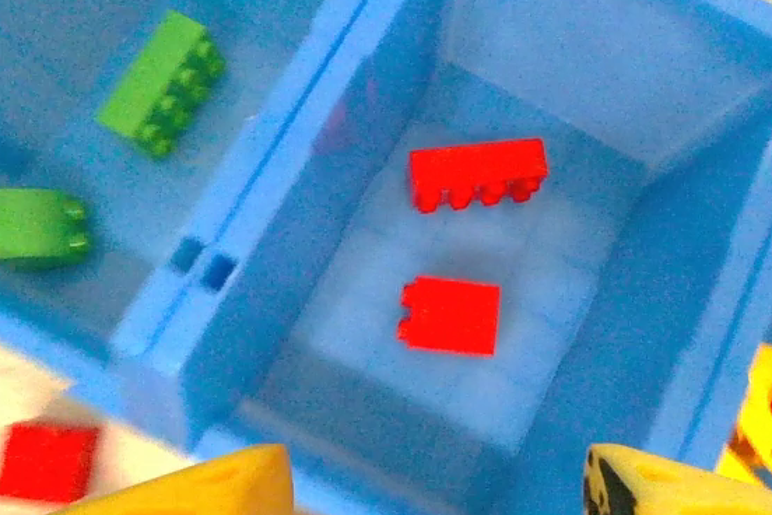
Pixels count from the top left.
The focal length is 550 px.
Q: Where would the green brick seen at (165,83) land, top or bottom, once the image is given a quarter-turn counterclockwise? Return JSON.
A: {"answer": "bottom"}
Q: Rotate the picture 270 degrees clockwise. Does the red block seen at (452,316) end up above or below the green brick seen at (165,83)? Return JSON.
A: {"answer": "above"}
